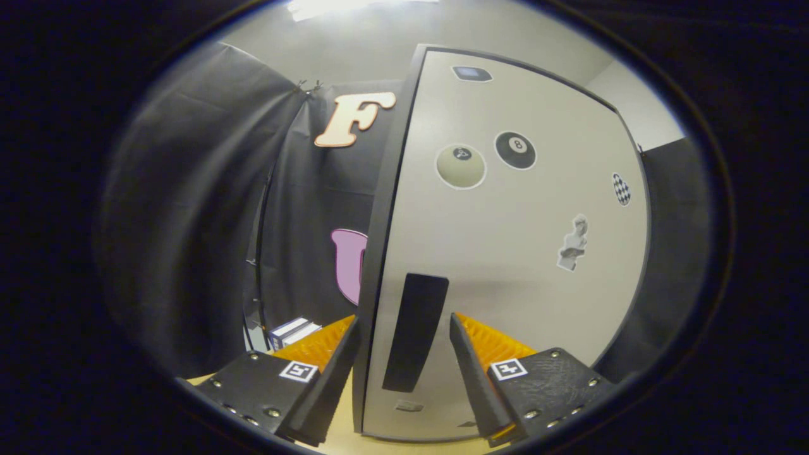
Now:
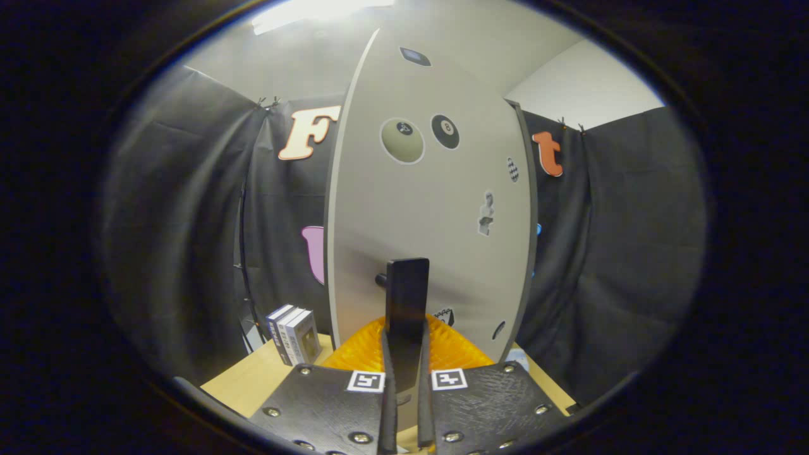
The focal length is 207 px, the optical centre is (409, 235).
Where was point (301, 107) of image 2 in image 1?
[346, 92]
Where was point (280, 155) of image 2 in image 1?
[317, 141]
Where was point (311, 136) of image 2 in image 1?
[355, 123]
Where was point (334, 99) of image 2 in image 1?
[385, 86]
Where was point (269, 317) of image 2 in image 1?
[275, 332]
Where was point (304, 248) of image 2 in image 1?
[331, 253]
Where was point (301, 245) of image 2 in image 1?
[328, 249]
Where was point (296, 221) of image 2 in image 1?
[326, 220]
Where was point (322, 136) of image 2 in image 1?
[368, 123]
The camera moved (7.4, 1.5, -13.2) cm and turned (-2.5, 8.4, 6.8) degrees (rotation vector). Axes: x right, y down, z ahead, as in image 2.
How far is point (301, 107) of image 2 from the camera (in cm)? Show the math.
Same point in image 1: (346, 92)
Lens distortion: too large to triangulate
Depth by eye ~ 71.0 cm
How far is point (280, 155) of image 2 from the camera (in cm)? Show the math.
Same point in image 1: (317, 141)
Lens distortion: too large to triangulate
Depth by eye ~ 70.1 cm
